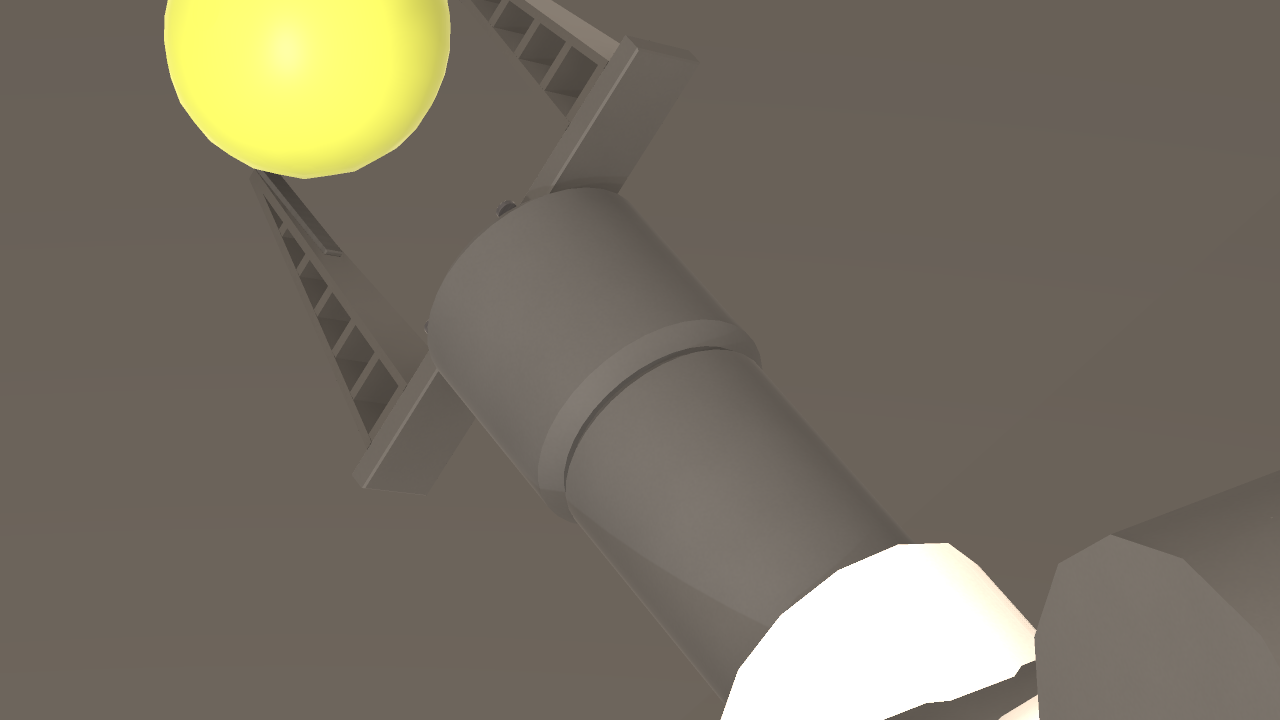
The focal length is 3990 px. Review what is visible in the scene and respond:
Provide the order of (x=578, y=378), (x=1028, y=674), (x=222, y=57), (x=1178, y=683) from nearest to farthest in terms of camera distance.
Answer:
1. (x=1178, y=683)
2. (x=1028, y=674)
3. (x=578, y=378)
4. (x=222, y=57)

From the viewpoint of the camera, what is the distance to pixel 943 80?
2.794 metres

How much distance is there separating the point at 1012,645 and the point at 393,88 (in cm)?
23.8

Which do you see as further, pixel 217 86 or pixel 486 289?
pixel 217 86

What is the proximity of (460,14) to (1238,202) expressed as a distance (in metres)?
0.577

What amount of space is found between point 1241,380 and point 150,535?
69.3cm

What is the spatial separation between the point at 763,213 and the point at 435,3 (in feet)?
5.543

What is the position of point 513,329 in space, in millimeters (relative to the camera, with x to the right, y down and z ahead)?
(-29, -7, 899)

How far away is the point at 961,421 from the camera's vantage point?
8.171 ft

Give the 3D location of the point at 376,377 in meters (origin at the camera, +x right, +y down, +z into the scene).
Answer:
(-0.064, 0.004, 0.963)

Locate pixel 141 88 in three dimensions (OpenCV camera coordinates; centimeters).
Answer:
(-34.7, -18.9, 278.0)

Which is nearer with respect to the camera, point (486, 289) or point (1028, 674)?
point (1028, 674)

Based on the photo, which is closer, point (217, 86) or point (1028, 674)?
point (1028, 674)

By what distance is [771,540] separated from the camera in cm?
85.0

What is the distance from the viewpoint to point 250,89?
0.967 m

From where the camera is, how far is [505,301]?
0.903 metres

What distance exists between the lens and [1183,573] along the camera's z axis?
606mm

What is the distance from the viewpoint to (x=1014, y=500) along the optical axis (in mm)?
2430

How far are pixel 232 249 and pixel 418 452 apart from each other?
1.688 meters

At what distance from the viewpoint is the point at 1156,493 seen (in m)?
2.436

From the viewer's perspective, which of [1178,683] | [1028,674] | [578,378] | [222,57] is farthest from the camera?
[222,57]

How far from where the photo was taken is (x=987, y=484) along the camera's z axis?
2.442 metres

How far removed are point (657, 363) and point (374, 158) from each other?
13.5 cm
